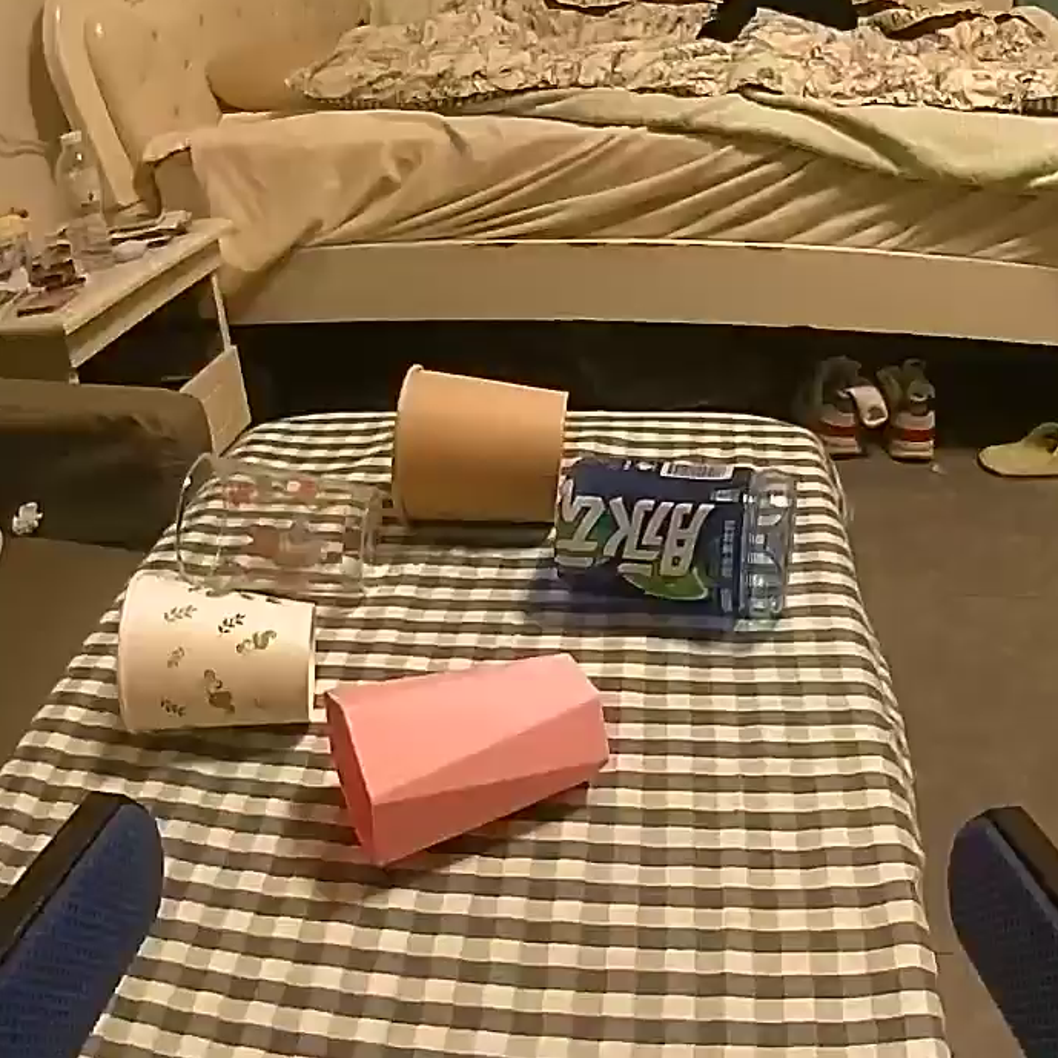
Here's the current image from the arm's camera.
the pink cup tip-to-tip length (cm) = 10.0
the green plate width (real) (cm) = not visible
